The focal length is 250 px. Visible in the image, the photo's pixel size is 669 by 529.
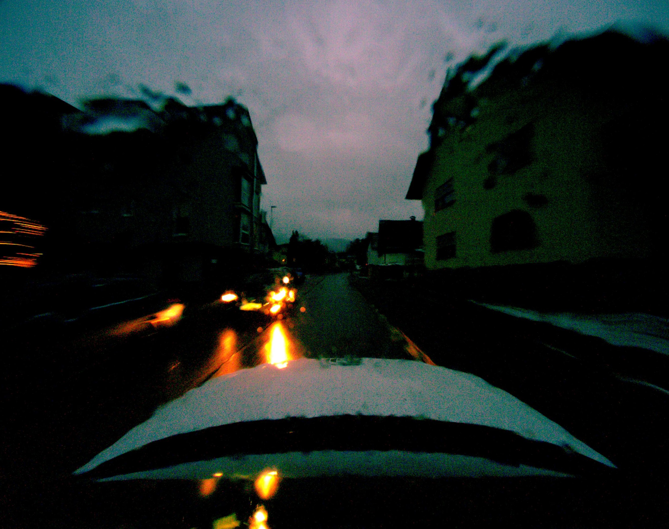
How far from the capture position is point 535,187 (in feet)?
27.3

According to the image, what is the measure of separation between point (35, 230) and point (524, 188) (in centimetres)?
1368

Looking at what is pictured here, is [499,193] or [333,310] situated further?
[499,193]

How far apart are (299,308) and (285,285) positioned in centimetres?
117

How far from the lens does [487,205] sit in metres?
10.5

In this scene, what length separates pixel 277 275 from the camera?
927 centimetres

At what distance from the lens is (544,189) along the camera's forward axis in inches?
313

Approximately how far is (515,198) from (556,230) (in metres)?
2.00

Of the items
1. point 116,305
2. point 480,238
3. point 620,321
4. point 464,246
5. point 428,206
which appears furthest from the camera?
point 428,206

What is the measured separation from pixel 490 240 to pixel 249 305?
9.62 metres

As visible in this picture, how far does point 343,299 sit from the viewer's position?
1101 centimetres

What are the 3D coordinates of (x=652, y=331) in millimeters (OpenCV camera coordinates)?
(4878, 1052, 3903)

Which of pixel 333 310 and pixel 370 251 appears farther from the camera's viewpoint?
pixel 370 251

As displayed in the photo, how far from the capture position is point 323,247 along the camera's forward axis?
6701cm

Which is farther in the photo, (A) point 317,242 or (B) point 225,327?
(A) point 317,242

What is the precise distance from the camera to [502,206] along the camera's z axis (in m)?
9.73

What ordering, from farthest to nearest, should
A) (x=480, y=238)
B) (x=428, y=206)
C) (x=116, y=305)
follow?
(x=428, y=206), (x=480, y=238), (x=116, y=305)

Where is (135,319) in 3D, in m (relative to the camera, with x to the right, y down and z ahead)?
(-3.21, 0.88, 3.94)

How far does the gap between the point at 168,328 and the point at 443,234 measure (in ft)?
43.4

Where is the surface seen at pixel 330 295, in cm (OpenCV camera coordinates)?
(-41, 159, 1228)

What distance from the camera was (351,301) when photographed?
10.5 m

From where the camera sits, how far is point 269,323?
6883mm

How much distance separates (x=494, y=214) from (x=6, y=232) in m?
14.1
